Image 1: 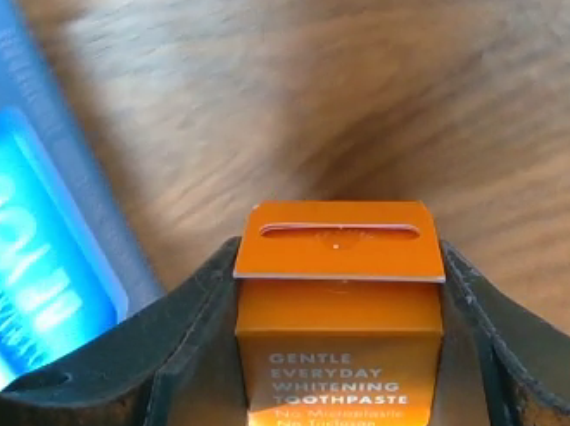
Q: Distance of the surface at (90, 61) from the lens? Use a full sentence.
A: The distance from the camera to the surface at (90, 61) comes out to 150 mm.
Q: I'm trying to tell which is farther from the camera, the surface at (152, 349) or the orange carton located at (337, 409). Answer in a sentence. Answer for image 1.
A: Of the surface at (152, 349) and the orange carton located at (337, 409), the camera is farther from the orange carton located at (337, 409).
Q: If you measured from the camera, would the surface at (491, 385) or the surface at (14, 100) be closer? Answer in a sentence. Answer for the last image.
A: In the depth comparison of the surface at (491, 385) and the surface at (14, 100), the closer one is the surface at (491, 385).
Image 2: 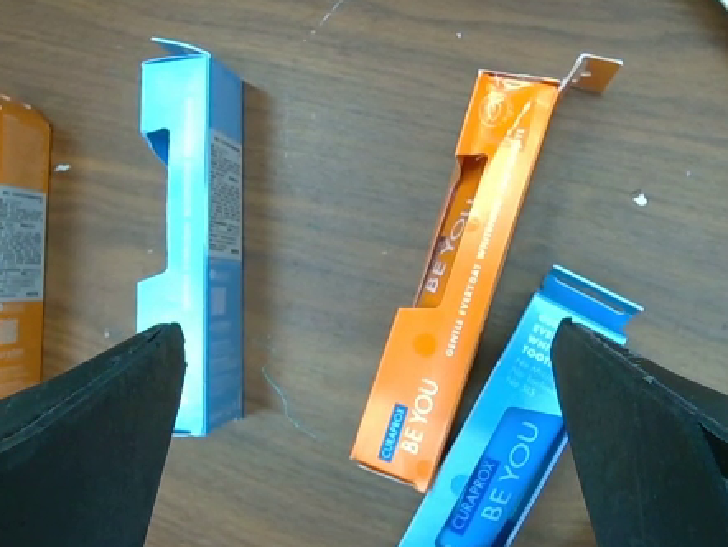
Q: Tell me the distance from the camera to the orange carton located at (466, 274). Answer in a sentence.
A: The orange carton located at (466, 274) appears at a camera distance of 239 mm.
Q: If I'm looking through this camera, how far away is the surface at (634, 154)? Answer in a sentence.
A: The surface at (634, 154) appears at a camera distance of 261 mm.
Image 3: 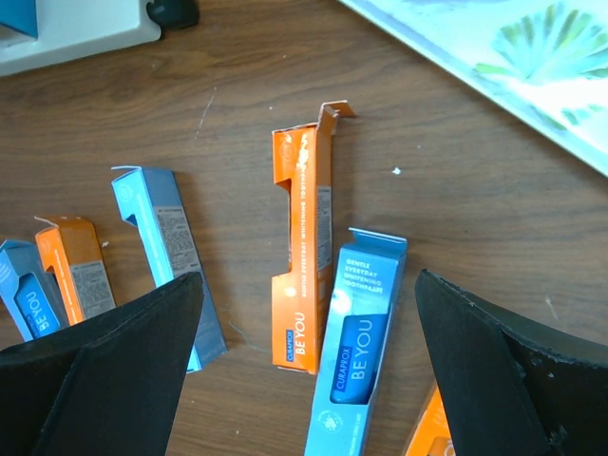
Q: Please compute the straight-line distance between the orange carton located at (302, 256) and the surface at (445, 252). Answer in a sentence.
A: Measured point to point, the orange carton located at (302, 256) and the surface at (445, 252) are 93 mm apart.
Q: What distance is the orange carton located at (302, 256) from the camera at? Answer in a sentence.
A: The range from the camera to the orange carton located at (302, 256) is 237 mm.
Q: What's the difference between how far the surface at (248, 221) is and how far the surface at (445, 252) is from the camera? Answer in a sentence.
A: Subtracting the depth of the surface at (445, 252) from that of the surface at (248, 221) gives 50 mm.
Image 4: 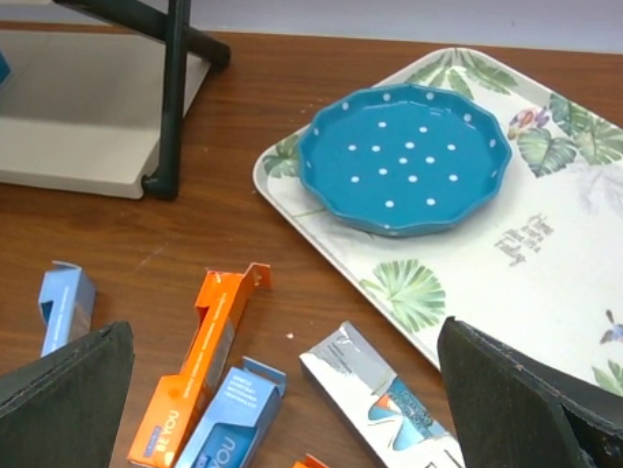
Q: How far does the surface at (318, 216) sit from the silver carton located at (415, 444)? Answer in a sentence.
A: The estimated distance from the surface at (318, 216) to the silver carton located at (415, 444) is 230 mm.
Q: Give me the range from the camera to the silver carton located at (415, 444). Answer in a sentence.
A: The range from the camera to the silver carton located at (415, 444) is 336 mm.
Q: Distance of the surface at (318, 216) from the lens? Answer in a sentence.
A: Along the camera's viewing axis, the surface at (318, 216) is 500 mm out.
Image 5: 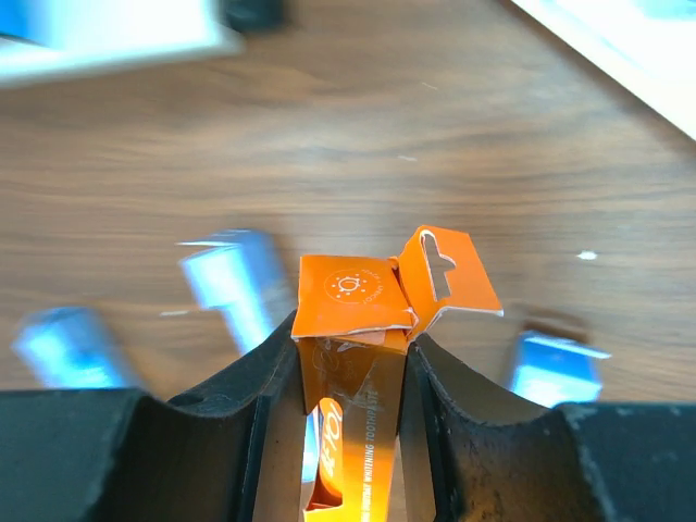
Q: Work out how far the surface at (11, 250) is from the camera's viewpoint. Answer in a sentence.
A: The surface at (11, 250) appears at a camera distance of 368 mm.
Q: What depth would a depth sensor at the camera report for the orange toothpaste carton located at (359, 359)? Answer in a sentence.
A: From where the picture was taken, the orange toothpaste carton located at (359, 359) is about 107 mm away.
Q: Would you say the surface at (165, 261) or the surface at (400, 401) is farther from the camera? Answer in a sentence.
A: Out of the surface at (165, 261) and the surface at (400, 401), the one further from the camera is the surface at (165, 261).
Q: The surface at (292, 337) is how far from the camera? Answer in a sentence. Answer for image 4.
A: The camera sees the surface at (292, 337) at a depth of 434 mm.
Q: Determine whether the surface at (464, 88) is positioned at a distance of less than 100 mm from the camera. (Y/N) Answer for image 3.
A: N
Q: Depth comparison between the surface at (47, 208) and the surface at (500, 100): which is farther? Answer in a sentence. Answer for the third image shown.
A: Ranking the surface at (47, 208) and the surface at (500, 100) by depth, the farther comes out as the surface at (47, 208).
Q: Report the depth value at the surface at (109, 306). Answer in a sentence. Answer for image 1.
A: In camera coordinates, the surface at (109, 306) has a depth of 173 mm.
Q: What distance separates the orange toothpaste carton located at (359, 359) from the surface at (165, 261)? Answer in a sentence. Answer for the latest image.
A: The direct distance between the orange toothpaste carton located at (359, 359) and the surface at (165, 261) works out to 251 mm.
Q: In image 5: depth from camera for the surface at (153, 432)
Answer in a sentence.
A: Looking through the camera, the surface at (153, 432) is about 36 mm away.
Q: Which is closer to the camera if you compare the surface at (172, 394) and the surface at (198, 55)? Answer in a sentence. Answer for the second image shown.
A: Between the surface at (172, 394) and the surface at (198, 55), the one closer to the camera is the surface at (172, 394).
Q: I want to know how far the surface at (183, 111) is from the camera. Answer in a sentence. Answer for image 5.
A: The surface at (183, 111) appears at a camera distance of 270 mm.
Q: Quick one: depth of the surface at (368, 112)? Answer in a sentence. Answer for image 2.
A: Looking through the camera, the surface at (368, 112) is about 290 mm away.
